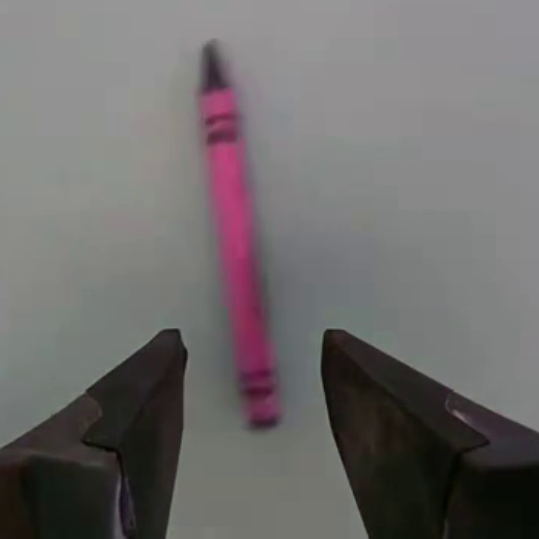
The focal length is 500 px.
How long would the pink crayon be if I held it up to a ruler?
[1] 17.5 cm
[2] 3.7 cm
[3] 8.1 cm
3
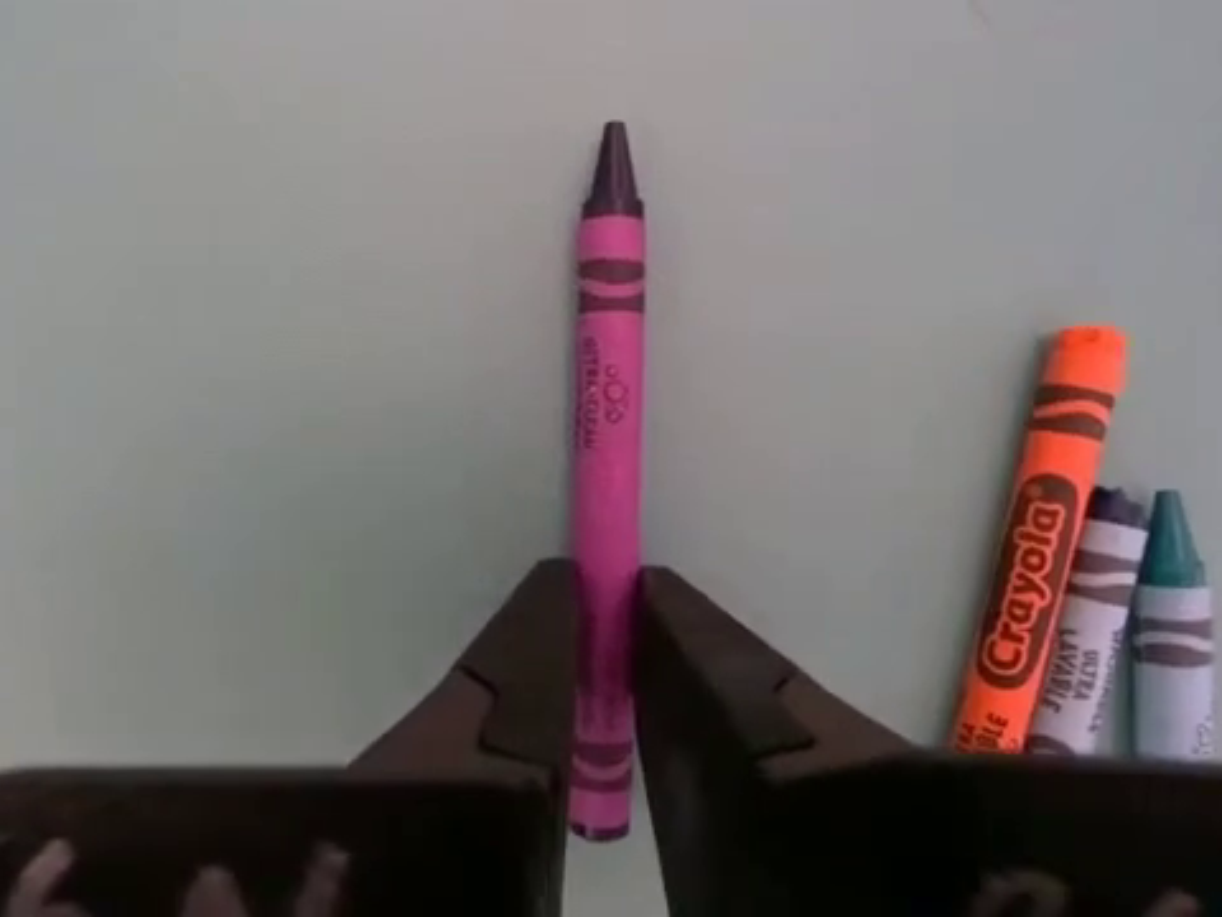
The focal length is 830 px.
How long would the purple-pink crayon located at <609, 406> be if I held it up to a ruler?
[1] 9.4 cm
[2] 4.3 cm
1
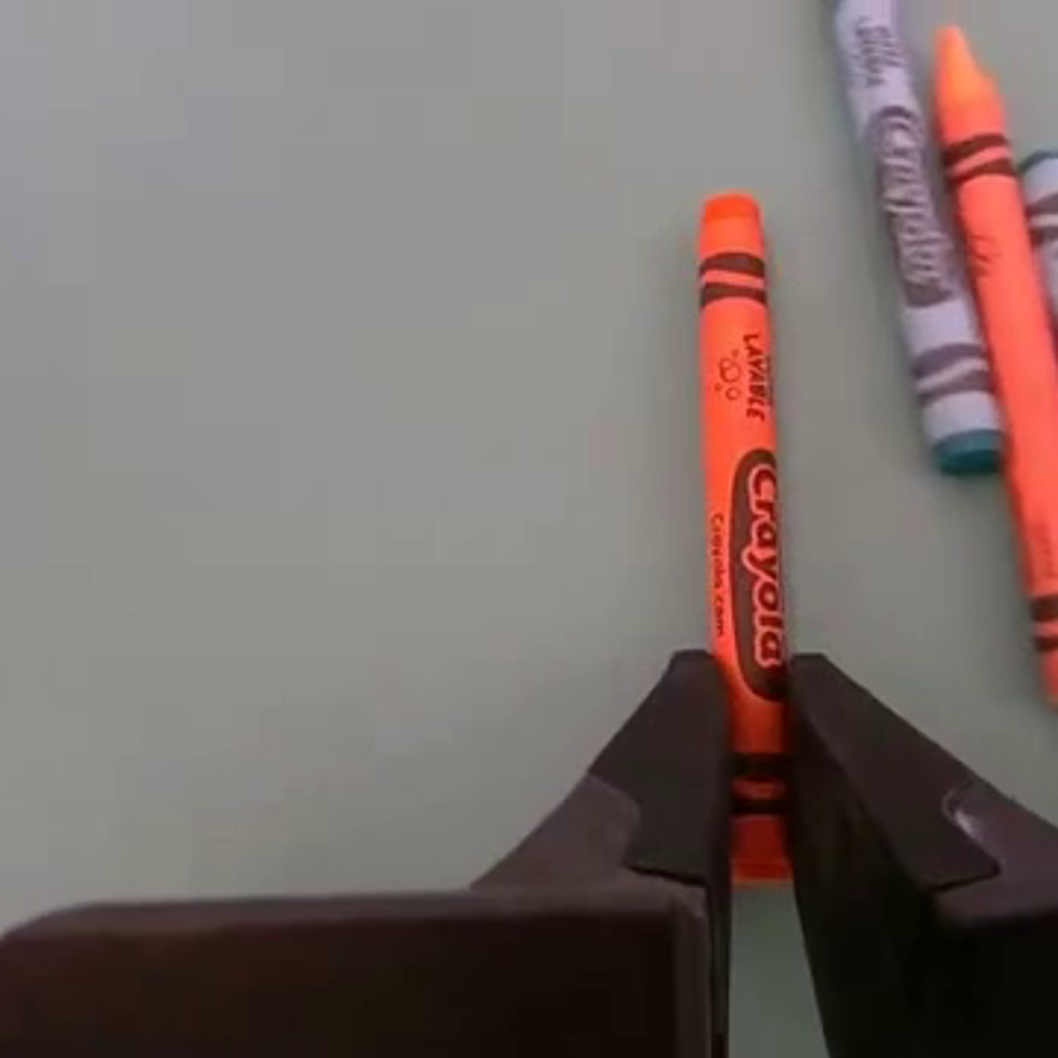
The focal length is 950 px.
How long would the orange-red crayon be if I held it up to a ruler?
[1] 8.1 cm
[2] 3.0 cm
[3] 5.0 cm
[4] 1.8 cm
1
